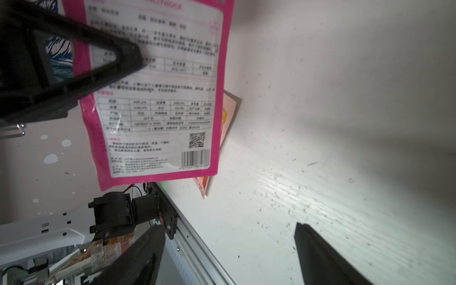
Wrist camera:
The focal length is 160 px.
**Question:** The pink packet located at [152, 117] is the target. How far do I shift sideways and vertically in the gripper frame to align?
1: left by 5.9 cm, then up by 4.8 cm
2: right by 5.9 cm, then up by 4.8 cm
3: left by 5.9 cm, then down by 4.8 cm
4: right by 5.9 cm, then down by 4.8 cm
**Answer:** 1

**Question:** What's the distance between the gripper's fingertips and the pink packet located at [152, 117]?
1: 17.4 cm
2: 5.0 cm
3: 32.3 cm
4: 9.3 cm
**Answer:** 4

